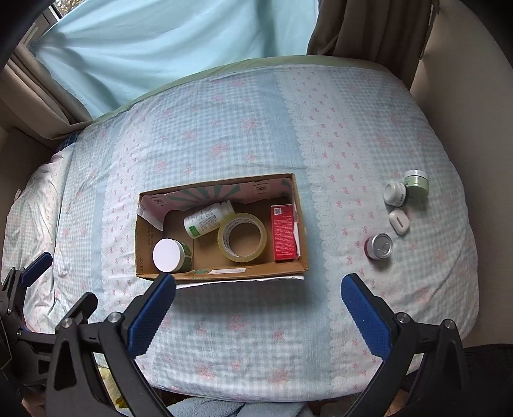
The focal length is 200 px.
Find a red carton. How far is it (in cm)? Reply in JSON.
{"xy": [282, 215], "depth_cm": 37.0}
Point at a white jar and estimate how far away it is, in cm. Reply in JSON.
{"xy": [205, 220], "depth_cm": 38.0}
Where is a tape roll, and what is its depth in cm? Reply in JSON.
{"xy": [234, 220], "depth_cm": 39.1}
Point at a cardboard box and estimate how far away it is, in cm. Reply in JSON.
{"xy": [163, 210], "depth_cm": 42.0}
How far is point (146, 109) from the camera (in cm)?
55.7
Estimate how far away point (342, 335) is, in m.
0.33
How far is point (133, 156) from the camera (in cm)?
51.2
